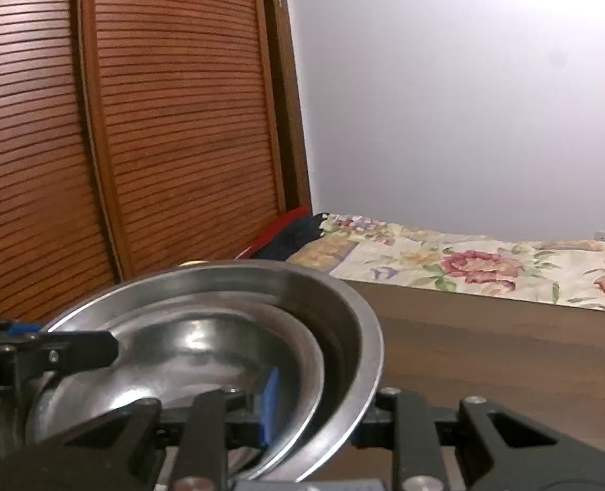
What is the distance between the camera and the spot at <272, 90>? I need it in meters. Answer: 1.36
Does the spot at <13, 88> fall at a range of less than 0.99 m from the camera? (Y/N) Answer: Y
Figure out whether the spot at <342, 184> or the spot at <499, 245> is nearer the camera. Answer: spot at <499, 245>
